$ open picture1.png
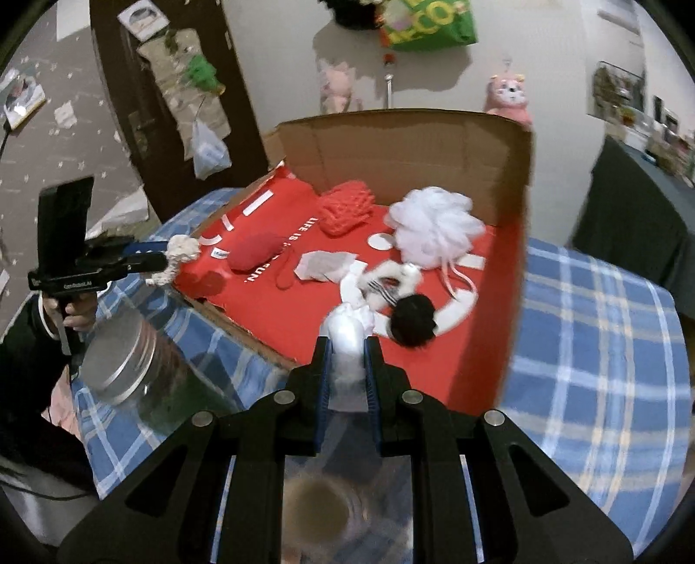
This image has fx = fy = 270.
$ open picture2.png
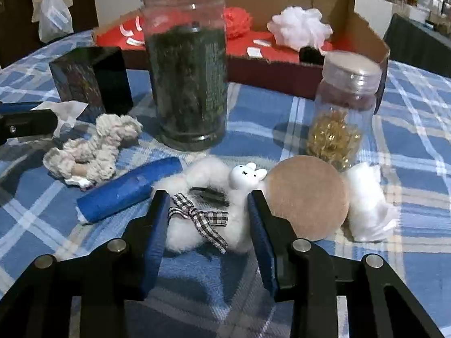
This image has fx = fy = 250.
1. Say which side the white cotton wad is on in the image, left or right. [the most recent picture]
Right.
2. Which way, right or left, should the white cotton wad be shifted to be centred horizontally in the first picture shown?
Right.
